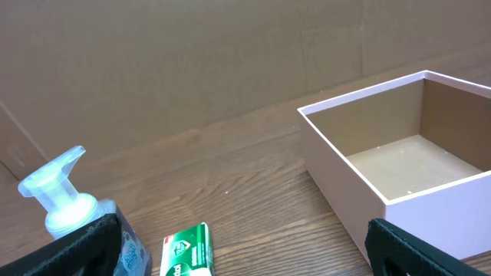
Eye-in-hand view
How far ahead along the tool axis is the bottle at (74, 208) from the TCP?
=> 9.7 cm
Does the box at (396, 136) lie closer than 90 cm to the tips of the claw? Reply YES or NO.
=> YES
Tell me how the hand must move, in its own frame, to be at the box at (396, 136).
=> Right by 23.0 cm; down by 9.2 cm; forward by 27.1 cm
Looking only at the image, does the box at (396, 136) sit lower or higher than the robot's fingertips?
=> Higher
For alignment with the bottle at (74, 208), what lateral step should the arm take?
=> Left by 15.1 cm
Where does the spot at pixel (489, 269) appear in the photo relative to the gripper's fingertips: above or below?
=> Below
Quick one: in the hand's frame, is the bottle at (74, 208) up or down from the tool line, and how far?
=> Down by 7.9 cm
